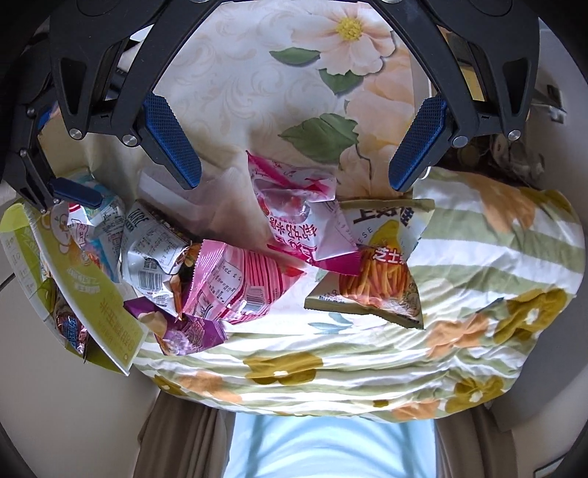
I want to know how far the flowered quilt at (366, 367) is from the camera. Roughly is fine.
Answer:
677 millimetres
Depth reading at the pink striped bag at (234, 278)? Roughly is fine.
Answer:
190 millimetres
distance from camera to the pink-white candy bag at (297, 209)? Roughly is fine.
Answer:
165 millimetres
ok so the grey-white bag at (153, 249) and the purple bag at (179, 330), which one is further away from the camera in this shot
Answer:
the purple bag
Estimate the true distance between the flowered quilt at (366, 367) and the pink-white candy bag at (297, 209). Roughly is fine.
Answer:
706 millimetres
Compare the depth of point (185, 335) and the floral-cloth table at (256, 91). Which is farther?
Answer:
point (185, 335)
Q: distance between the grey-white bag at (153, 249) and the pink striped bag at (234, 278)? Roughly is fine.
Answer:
84 millimetres
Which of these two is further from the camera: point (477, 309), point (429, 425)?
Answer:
point (429, 425)
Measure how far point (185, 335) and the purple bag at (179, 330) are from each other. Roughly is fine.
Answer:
11 millimetres
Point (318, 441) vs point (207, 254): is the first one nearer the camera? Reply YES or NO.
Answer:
NO
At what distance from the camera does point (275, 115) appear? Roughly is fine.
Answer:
176 millimetres
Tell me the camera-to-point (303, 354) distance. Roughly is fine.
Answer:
631 millimetres
